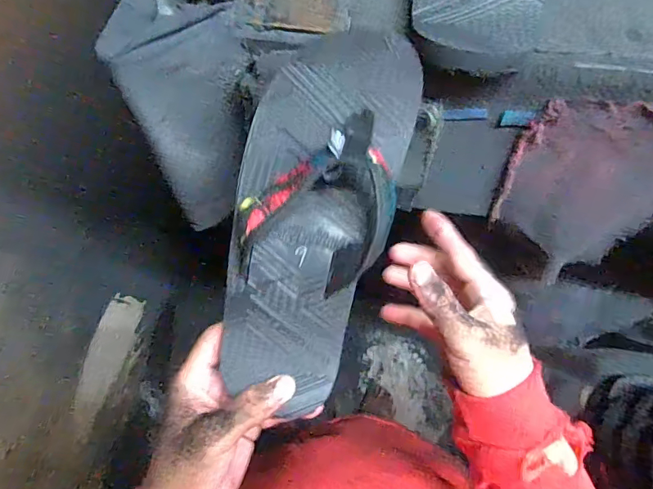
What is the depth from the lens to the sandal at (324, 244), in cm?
30.7
